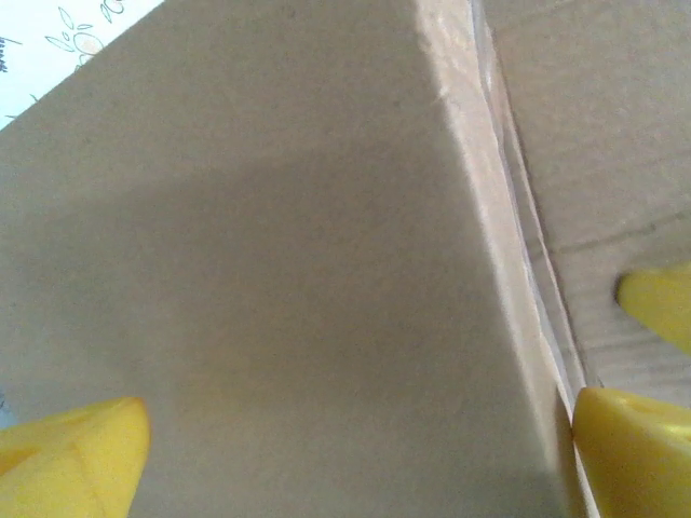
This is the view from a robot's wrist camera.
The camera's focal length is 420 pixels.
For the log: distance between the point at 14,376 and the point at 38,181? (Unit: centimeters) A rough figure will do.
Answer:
Close to 7 cm.
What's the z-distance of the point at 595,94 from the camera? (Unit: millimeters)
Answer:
It's 158 mm away.
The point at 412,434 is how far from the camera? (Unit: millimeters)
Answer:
I'd estimate 83 mm.
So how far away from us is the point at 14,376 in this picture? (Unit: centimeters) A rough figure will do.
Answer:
Maybe 13 cm.
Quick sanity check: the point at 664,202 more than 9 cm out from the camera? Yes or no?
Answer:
Yes
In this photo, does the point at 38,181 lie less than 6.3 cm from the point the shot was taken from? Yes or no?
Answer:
No
